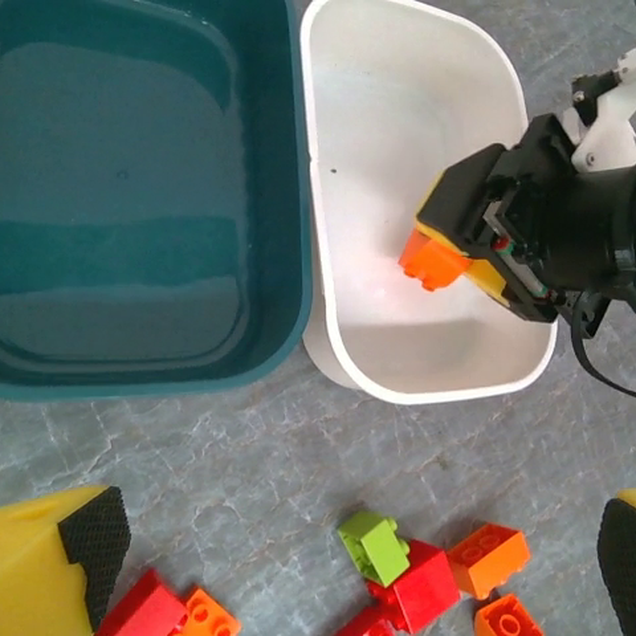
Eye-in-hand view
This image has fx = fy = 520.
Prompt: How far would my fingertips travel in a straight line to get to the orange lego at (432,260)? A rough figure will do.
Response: 24 cm

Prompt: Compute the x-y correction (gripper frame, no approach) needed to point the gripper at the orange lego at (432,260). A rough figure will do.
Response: 4 cm right, then 4 cm down

